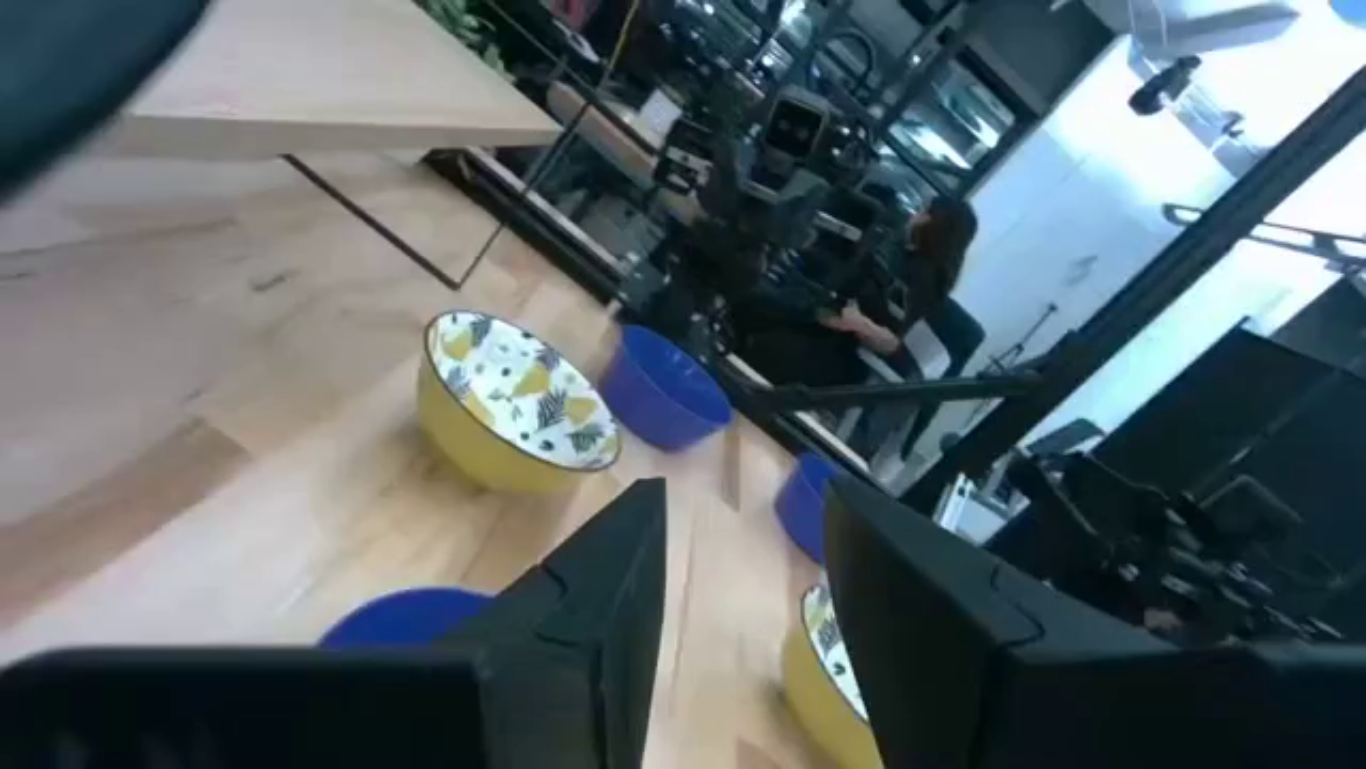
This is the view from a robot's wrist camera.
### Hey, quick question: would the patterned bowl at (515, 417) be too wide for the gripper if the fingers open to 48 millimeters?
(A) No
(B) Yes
(B) Yes

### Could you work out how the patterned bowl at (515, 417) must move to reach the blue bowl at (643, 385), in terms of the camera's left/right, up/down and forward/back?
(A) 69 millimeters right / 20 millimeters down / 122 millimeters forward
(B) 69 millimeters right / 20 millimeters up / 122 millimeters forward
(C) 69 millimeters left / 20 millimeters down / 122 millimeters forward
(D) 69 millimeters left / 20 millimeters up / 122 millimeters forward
(B) 69 millimeters right / 20 millimeters up / 122 millimeters forward

